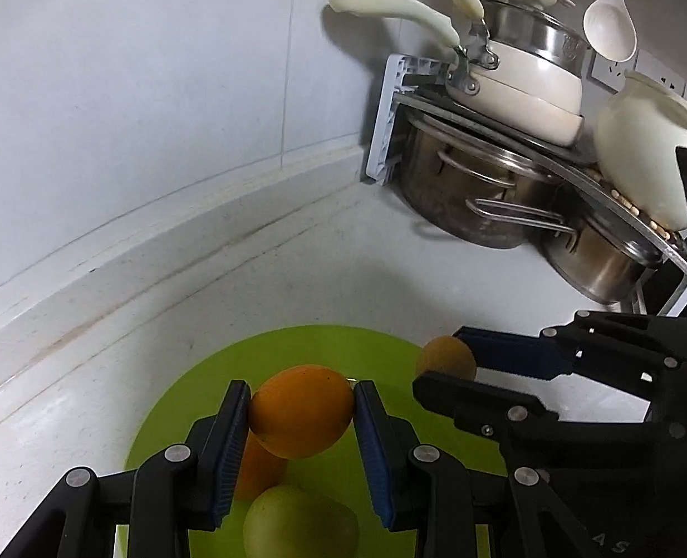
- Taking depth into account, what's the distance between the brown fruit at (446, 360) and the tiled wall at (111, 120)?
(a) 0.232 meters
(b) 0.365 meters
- a
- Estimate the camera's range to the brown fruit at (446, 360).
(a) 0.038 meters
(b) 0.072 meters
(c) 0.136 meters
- c
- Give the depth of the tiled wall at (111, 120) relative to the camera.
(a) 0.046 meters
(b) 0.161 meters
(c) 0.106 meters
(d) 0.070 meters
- b
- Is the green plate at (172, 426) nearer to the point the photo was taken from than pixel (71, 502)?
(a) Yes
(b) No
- b
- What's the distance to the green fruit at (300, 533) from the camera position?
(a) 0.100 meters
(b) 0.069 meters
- a
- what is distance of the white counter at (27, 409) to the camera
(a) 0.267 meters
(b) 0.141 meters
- b
